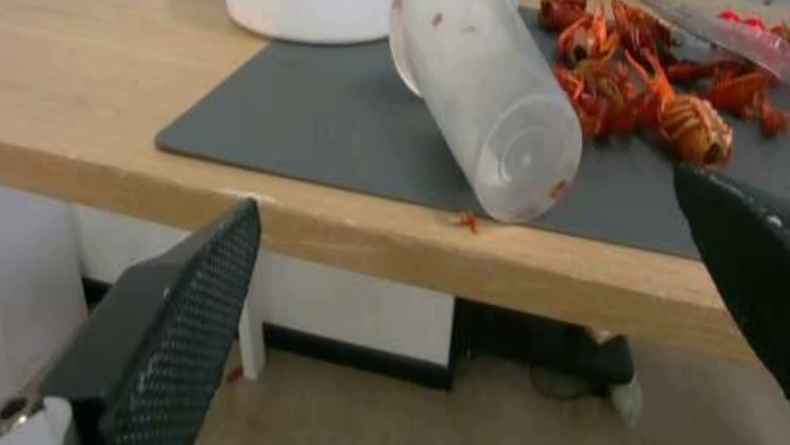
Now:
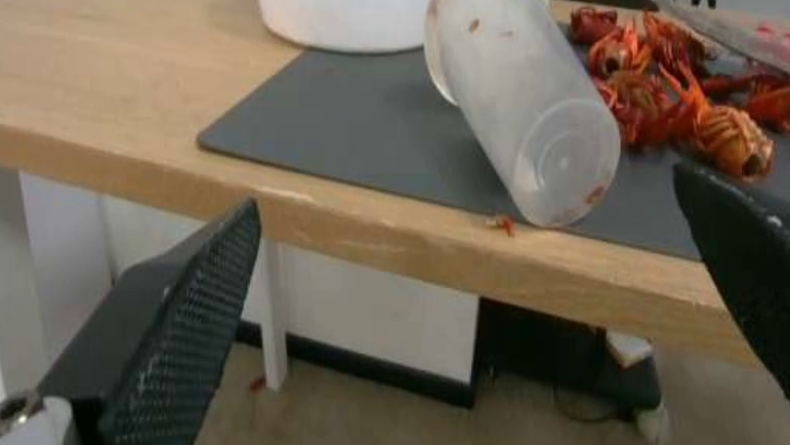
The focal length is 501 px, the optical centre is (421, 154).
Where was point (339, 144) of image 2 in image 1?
[303, 141]
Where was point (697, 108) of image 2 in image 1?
[661, 96]
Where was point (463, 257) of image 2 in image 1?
[427, 256]
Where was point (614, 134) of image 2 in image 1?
[576, 129]
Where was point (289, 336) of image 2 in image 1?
[266, 326]
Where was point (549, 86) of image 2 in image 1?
[511, 82]
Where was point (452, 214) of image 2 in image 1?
[416, 212]
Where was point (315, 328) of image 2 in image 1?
[291, 318]
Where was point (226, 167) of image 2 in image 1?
[186, 169]
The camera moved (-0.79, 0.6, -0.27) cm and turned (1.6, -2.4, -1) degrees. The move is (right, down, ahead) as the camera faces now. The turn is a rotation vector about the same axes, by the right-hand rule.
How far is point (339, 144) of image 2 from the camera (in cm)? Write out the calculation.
Same point in image 1: (303, 141)
Lens distortion: small
Without the rotation = (303, 141) rotated by (-1.6, 2.4, 1) degrees = (325, 153)
Shift in x = 325 - 339 = -14 px
Pixels from centre = 325 - 421 = -96 px
Depth = (focal length * move right - pixels from centre * move ahead) / shift = (501 * (-0.79) - (-96) * (-0.27)) / (-14) = (-395.79 - 25.92) / (-14) = -421.71 / (-14) = 30.1 cm
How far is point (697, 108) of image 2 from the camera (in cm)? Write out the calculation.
Same point in image 1: (661, 96)
Lens distortion: small, but non-square pixels can throw off triangulation
Estimated depth: about 32.6 cm
